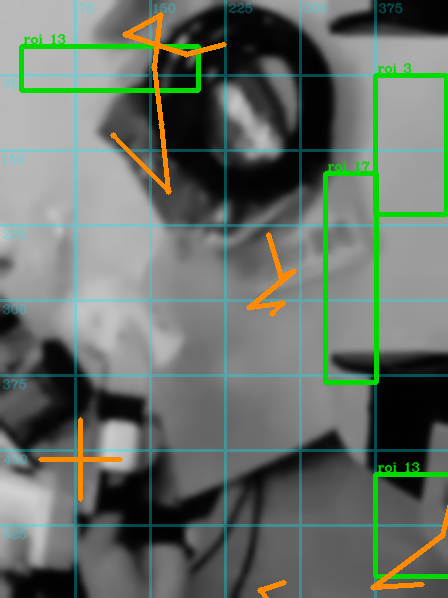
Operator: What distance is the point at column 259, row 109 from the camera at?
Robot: 22.3cm.
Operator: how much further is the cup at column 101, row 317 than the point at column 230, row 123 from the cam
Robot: 6.0cm.
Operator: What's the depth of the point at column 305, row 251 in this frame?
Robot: 25.3cm.
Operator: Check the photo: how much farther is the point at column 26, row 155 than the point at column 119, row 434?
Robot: 14.7cm.
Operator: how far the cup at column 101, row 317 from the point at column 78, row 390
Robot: 30.7cm.
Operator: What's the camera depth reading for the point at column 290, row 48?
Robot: 18.6cm.
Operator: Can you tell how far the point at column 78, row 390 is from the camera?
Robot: 55.7cm.
